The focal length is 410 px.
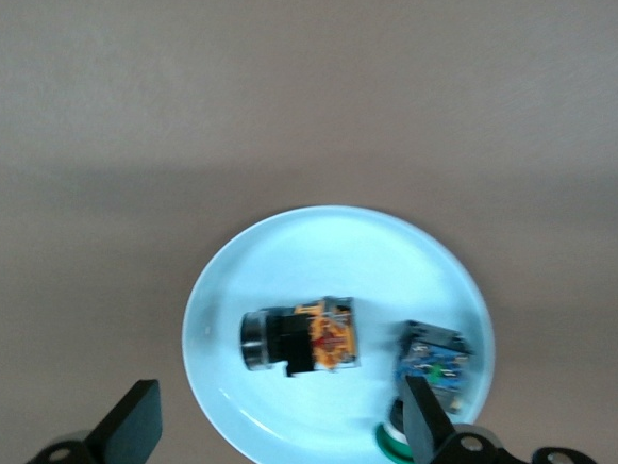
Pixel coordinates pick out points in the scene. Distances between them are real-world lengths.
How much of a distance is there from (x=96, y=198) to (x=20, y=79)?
0.08m

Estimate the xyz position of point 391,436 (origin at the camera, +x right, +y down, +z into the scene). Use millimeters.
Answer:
(50, 123, 246)

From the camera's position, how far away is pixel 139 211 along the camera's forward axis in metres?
0.26

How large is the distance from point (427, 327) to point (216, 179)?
0.15m

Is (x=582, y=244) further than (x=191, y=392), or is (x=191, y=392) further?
(x=191, y=392)

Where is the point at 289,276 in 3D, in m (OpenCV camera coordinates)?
(-0.012, 0.027, 0.255)

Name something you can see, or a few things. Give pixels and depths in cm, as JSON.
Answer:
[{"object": "orange switch", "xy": [302, 337], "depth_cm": 23.3}, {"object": "pale blue plate", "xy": [318, 251], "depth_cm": 24.9}]

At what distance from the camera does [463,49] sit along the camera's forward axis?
218 mm

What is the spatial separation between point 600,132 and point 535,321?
0.11 metres

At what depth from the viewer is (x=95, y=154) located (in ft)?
0.84

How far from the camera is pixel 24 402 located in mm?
305

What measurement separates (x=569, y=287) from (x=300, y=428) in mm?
192

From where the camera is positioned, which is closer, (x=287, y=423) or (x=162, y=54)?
(x=162, y=54)

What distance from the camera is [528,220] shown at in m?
0.23

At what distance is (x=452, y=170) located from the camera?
23.3 centimetres

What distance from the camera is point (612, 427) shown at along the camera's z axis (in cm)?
25.6

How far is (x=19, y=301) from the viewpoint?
11.26 inches

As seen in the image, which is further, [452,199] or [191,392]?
[191,392]
